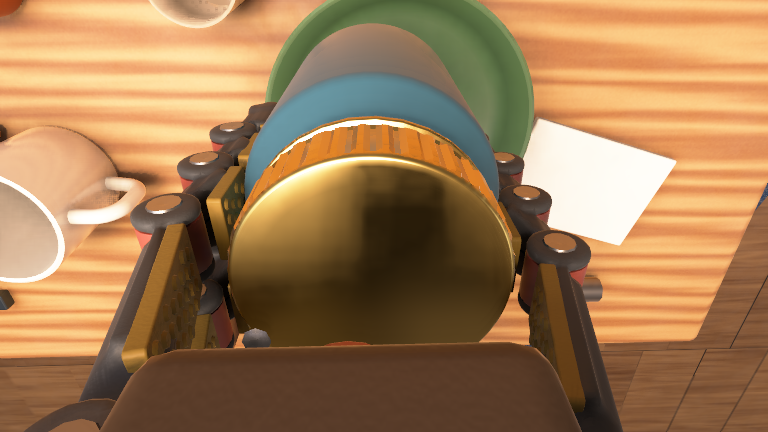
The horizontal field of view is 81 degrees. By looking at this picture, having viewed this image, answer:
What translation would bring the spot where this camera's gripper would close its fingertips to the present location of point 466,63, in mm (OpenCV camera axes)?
(65, -96, 162)

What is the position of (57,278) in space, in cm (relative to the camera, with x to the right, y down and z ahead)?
(-31.8, 6.1, 44.0)

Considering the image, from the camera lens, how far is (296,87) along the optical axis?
11.5 centimetres

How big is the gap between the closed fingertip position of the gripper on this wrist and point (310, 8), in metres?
0.209

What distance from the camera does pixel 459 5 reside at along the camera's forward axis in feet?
0.946

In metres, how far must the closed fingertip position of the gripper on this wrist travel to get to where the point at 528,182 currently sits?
0.253

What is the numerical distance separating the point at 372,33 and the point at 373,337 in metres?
0.104

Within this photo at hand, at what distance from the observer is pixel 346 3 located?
286mm

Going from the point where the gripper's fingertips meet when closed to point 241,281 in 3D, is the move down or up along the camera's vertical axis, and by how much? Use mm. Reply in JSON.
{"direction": "down", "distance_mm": 28}

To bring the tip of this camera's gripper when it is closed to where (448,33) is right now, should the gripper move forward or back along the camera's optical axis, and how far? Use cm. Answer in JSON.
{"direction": "forward", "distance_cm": 15.0}

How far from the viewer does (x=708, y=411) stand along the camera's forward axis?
5.702 feet

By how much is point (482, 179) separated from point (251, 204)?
0.146 ft

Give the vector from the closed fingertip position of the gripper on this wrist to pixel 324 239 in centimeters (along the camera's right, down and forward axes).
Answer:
(-0.7, 2.0, -8.3)

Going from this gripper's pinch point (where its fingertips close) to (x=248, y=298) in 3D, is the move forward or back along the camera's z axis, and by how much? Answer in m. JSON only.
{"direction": "back", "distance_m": 0.076}

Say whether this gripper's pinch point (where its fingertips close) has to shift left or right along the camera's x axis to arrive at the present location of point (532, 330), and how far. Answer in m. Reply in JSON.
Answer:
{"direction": "right", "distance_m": 0.038}

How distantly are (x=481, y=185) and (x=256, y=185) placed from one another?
0.143 feet

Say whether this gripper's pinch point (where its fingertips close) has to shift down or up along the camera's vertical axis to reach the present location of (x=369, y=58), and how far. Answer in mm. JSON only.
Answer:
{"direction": "up", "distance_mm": 26}

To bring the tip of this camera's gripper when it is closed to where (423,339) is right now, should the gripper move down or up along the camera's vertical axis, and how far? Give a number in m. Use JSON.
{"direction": "down", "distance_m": 0.042}

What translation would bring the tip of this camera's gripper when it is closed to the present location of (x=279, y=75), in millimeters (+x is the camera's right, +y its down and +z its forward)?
(-66, -79, 137)

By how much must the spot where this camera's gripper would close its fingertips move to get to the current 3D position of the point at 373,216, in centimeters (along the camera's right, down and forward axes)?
(0.2, 1.6, -8.6)
